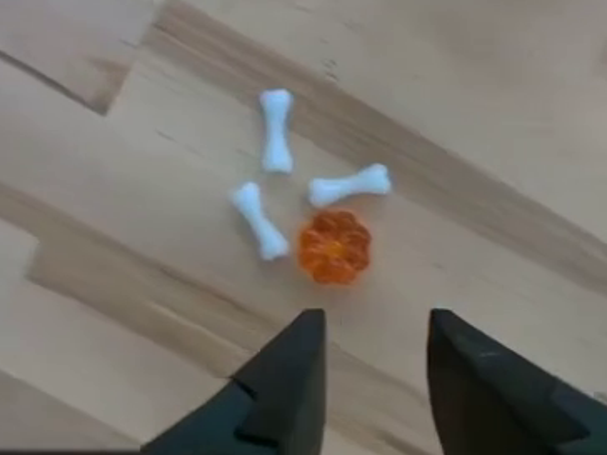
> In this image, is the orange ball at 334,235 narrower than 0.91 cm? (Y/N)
N
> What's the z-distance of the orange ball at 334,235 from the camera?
16.8 cm
